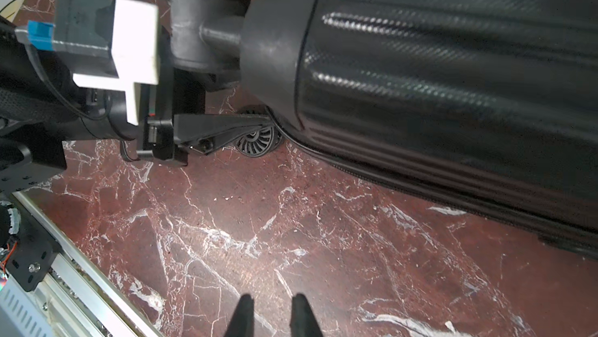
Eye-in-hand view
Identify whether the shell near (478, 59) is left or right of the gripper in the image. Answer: right
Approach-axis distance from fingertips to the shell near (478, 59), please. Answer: 23 mm
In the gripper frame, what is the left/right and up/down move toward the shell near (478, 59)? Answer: 62 mm to the right and 74 mm up
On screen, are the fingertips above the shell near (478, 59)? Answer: no
